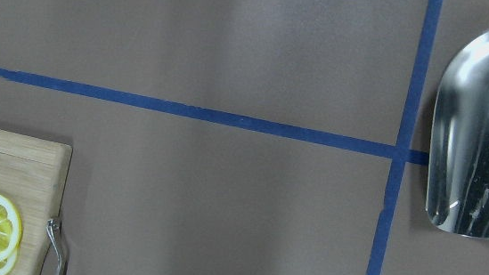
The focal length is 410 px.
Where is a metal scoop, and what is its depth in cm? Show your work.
Pixel: (462, 193)
Edge pixels: (462, 49), (462, 234)
Apparent span = 234 - 49 = 185 px
Physical span ≈ 13.0 cm
Distance = focal length * physical span / apparent span = 410 * 13.0 / 185 = 28.8 cm
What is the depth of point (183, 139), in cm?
33.9
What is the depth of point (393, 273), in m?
0.31
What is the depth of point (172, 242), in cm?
33.9
